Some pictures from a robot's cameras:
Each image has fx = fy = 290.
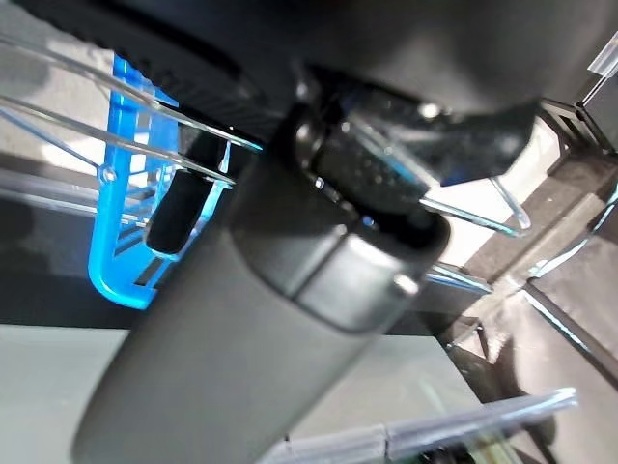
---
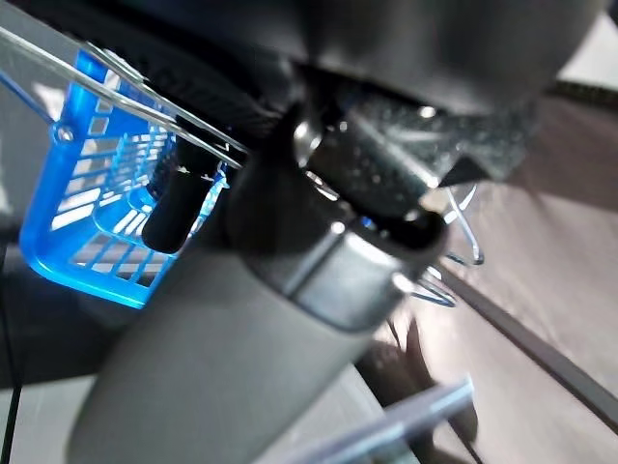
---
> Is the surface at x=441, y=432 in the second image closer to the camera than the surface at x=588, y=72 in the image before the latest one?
No.
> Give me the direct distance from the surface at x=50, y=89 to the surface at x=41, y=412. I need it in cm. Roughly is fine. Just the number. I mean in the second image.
55
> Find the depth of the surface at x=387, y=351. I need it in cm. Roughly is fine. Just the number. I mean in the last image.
98
